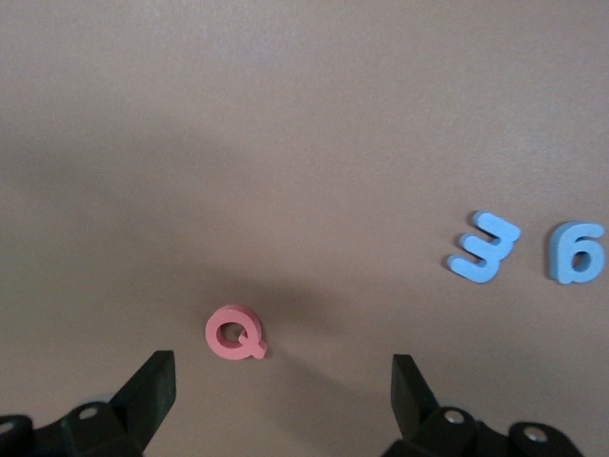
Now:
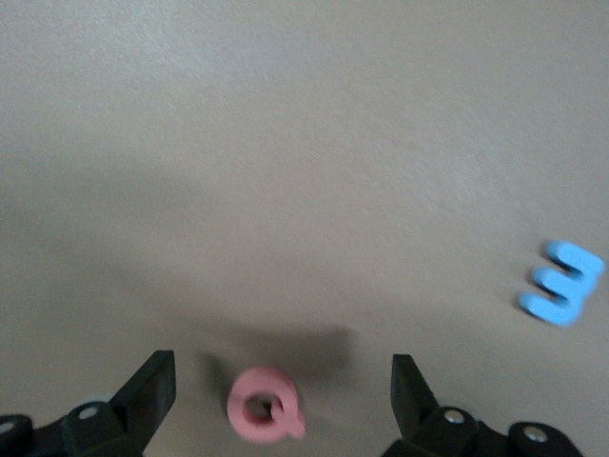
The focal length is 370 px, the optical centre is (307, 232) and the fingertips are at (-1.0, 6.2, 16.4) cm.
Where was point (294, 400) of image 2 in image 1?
[256, 330]
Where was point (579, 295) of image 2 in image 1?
[495, 257]
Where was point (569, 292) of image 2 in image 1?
[487, 254]
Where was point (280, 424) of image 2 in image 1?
[245, 347]
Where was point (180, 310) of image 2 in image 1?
[171, 256]
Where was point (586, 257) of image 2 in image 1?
[503, 225]
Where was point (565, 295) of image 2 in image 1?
[484, 257]
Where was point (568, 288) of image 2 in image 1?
[486, 251]
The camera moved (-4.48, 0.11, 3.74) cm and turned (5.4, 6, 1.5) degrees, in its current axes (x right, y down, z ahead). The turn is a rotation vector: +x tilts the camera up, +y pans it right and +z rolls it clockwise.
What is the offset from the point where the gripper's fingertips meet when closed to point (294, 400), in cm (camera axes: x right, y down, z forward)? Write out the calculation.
Match in image 1: (256, 330)
Lens distortion: small
With the camera's turn undone = (256, 330) rotated by (-5.4, -6, -1.5) degrees = (217, 373)
Shift in x = 217 − 294 = -77 px
Pixels from centre = 217 − 307 = -90 px
Depth = (focal length × move right − pixels from centre × move ahead) / shift = (370 × (-4.48) − (-90) × 3.74) / (-77) = (-1657.6 − (-336.6)) / (-77) = -1321 / (-77) = 17.2 cm
Right of the camera = (x − centre x) × depth / focal length = (294 − 307) × 17.2 / 370 = -0.6 cm
Down from the camera = (y − centre y) × depth / focal length = (400 − 232) × 17.2 / 370 = 7.8 cm
Offset = (right, down, depth) − fingertips = (-0.6, 7.8, 17.2) − (-1.0, 6.2, 16.4) = (0.4, 1.6, 0.8) cm
Between the fingers? maybe
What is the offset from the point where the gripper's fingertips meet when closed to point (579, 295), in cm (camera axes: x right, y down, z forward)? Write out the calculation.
Match in image 1: (495, 257)
Lens distortion: small
With the camera's turn undone = (495, 257) rotated by (-5.4, -6, -1.5) degrees = (451, 286)
Shift in x = 451 − 579 = -128 px
Pixels from centre = 451 − 307 = 144 px
Depth = (focal length × move right − pixels from centre × move ahead) / shift = (370 × (-4.48) − 144 × 3.74) / (-128) = (-1657.6 − 538.56) / (-128) = -2196.16 / (-128) = 17.2 cm
Right of the camera ≈ 12.8 cm
Down from the camera ≈ 3.0 cm
Offset = (right, down, depth) − fingertips = (12.8, 3.0, 17.2) − (-1.0, 6.2, 16.4) = (13.8, -3.2, 0.8) cm
Between the fingers? no
